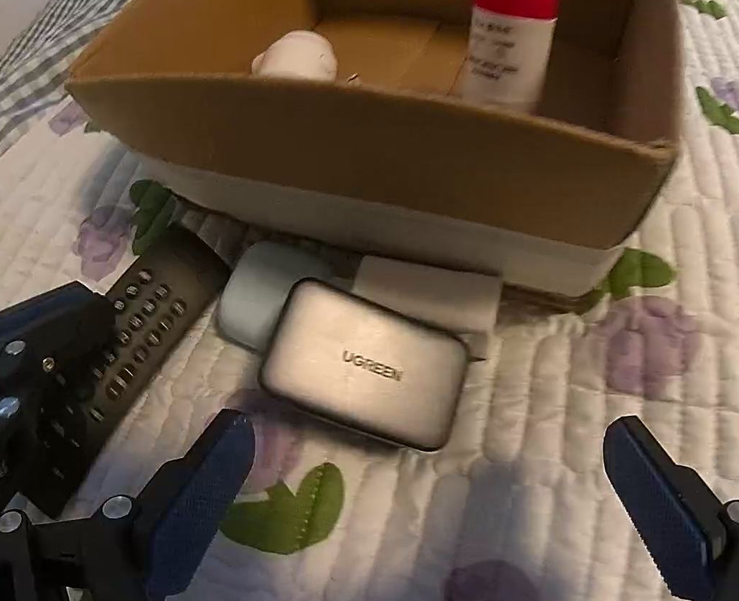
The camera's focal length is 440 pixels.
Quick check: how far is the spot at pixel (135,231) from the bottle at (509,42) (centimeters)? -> 21cm
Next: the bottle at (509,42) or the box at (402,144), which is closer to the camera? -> the box
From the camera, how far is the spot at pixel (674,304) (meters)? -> 0.14m
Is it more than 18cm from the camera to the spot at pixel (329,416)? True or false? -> false
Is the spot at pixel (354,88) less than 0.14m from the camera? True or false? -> true
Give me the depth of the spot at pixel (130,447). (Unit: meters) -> 0.16m
